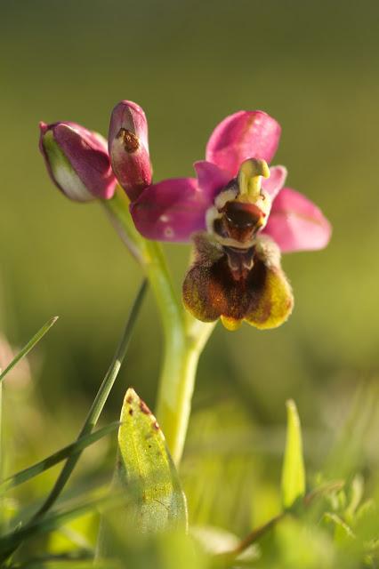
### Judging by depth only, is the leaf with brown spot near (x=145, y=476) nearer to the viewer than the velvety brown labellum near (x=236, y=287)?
Yes.

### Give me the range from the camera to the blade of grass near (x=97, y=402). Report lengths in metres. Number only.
0.157

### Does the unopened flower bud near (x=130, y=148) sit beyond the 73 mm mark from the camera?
Yes.

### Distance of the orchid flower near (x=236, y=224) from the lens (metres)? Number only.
0.178

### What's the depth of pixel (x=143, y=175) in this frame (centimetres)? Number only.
17.4

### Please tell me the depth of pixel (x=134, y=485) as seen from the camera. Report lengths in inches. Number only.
6.1

